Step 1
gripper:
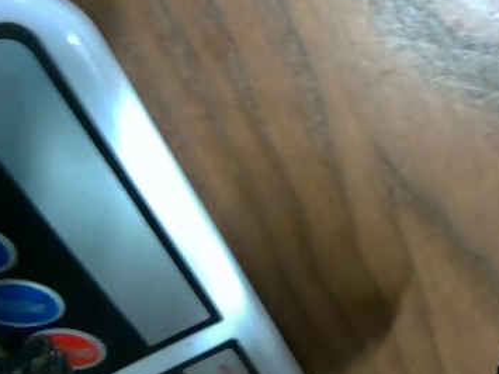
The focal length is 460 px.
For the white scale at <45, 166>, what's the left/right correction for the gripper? 4.2 centimetres left.
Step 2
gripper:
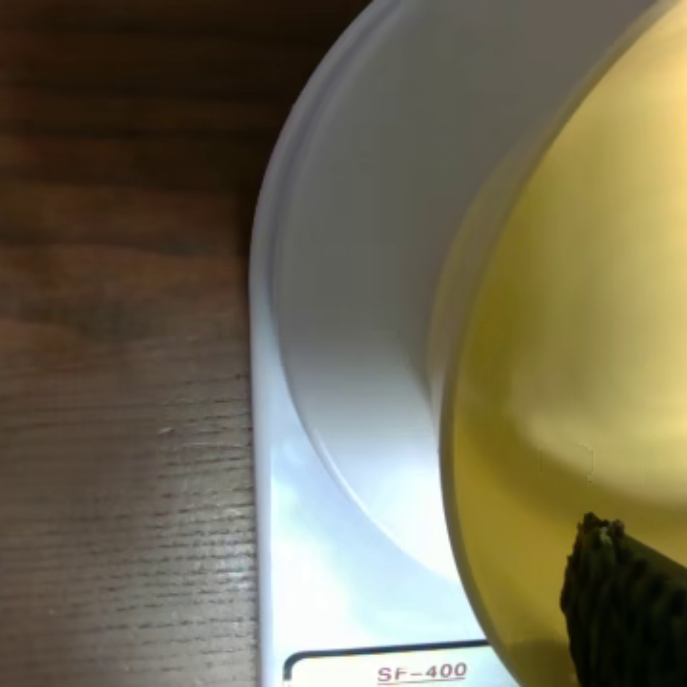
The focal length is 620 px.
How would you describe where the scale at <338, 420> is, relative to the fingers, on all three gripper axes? Shift 1.2 centimetres right, 0.5 centimetres up and 3.2 centimetres forward.
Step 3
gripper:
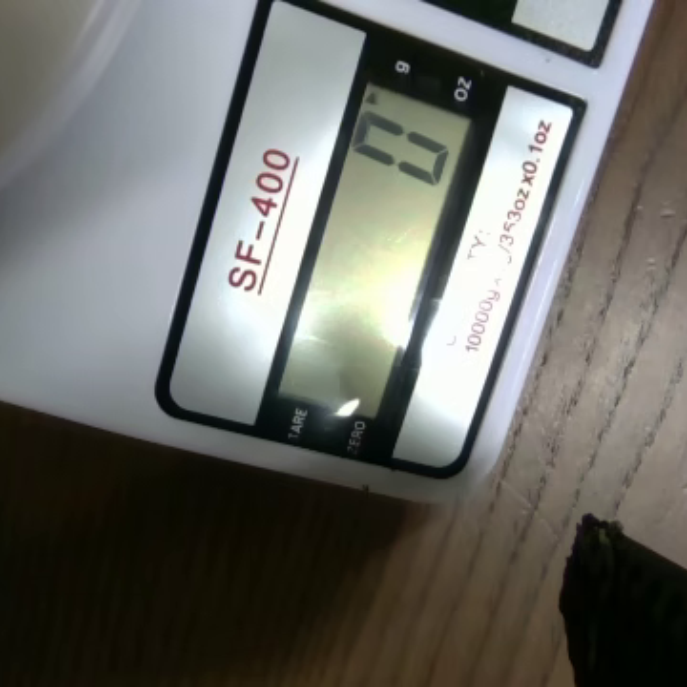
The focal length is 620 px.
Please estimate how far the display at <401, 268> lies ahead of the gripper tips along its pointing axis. I'd say 2.7 centimetres.
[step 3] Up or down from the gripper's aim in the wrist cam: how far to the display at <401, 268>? You need 3.8 centimetres up.
